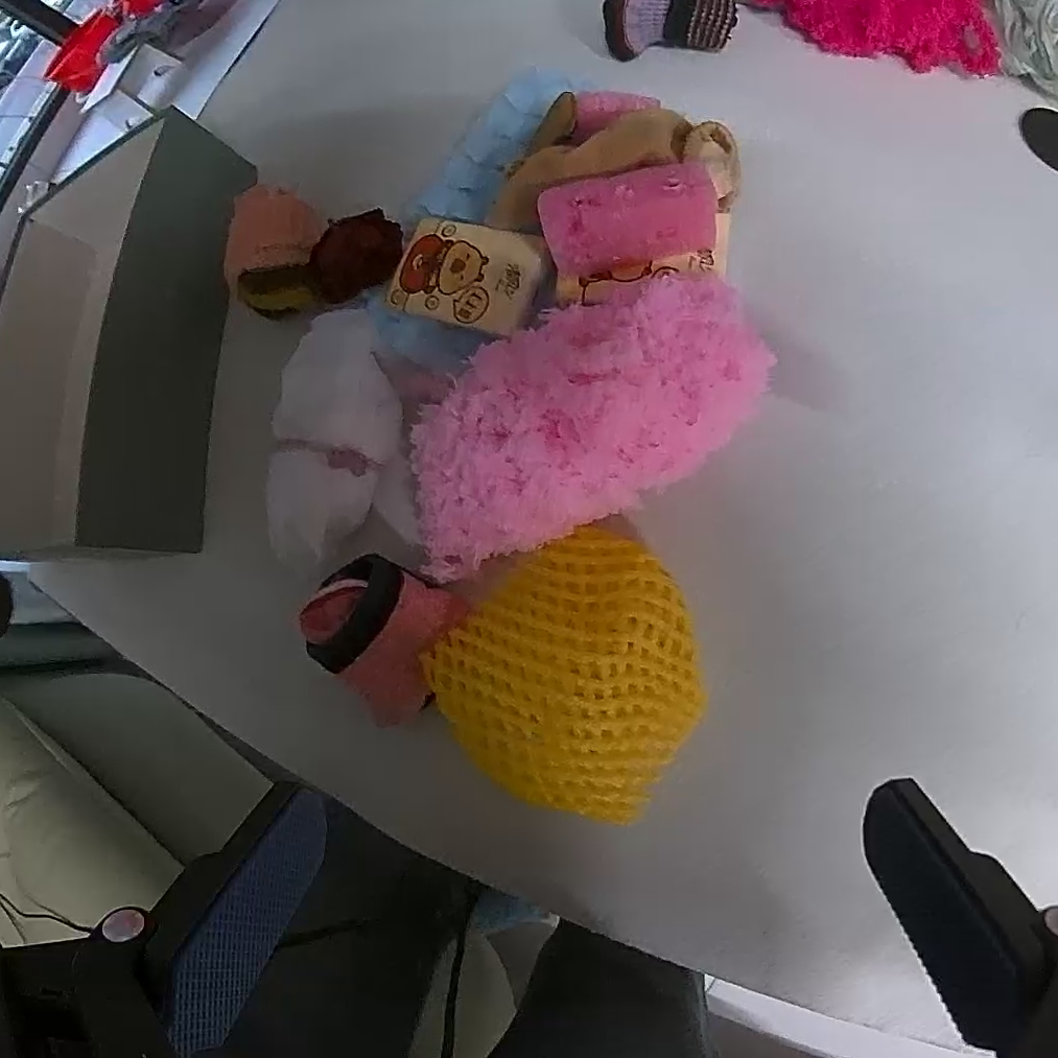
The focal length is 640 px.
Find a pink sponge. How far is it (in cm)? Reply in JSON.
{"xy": [610, 401], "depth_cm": 22.4}
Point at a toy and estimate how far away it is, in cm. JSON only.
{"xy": [460, 274], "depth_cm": 27.4}
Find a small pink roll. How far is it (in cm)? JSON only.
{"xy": [645, 213], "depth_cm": 21.6}
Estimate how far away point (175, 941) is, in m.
0.063
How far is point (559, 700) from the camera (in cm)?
24.4
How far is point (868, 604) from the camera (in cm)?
26.3
